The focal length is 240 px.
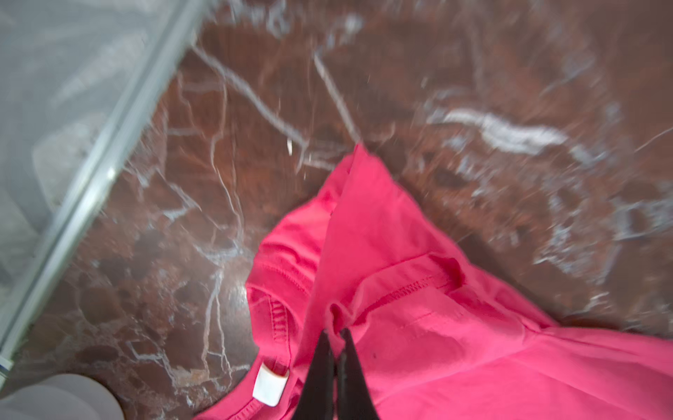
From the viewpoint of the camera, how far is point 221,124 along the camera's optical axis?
0.581 ft

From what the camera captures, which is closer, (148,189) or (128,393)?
(148,189)

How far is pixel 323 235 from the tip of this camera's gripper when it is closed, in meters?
0.09

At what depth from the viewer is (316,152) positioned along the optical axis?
178 mm

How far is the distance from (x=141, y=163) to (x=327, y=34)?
168 mm

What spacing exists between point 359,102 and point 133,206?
192 millimetres

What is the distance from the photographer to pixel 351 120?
17.4 centimetres

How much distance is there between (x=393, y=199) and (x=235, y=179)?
12.1 centimetres

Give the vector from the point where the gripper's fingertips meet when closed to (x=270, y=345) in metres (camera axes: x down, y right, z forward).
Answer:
(0.048, -0.049, 0.088)

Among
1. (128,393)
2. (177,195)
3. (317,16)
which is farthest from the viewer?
(128,393)

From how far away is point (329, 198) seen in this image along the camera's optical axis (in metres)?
0.17

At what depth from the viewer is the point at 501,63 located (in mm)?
165

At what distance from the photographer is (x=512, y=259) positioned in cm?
18.3

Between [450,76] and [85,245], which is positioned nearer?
[450,76]

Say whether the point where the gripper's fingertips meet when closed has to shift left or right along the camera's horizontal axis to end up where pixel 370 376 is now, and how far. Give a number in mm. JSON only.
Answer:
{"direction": "right", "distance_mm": 23}

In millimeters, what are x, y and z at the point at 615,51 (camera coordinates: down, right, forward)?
(-101, 193, 162)

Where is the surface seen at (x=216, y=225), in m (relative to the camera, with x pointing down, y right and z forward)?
(0.012, -0.094, 0.188)

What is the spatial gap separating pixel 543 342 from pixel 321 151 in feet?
0.72

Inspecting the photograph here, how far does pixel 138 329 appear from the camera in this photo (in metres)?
0.20

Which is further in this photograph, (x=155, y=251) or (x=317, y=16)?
(x=155, y=251)

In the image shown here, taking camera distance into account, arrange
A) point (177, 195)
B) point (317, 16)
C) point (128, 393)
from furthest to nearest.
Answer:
point (128, 393), point (177, 195), point (317, 16)

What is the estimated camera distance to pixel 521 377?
0.19 metres

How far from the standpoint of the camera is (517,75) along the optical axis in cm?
16.6

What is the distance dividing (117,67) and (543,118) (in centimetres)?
35.5

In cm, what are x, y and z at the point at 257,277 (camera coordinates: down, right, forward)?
(4.7, -5.7, 17.3)

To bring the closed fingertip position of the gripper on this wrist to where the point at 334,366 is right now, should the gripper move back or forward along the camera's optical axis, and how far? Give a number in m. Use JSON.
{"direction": "back", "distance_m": 0.021}

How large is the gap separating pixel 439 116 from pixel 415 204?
62 millimetres
